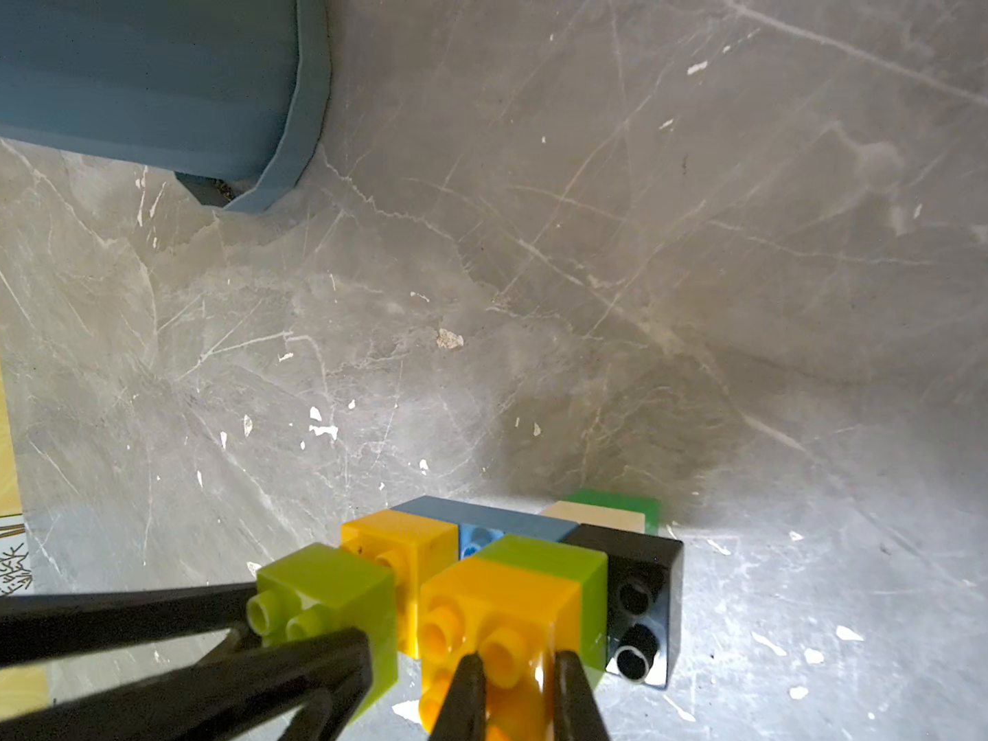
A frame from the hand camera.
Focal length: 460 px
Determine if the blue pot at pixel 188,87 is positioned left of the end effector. yes
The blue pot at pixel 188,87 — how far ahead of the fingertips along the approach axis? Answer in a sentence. The remaining forward travel before the fingers are even with the blue pot at pixel 188,87 is 166 mm.
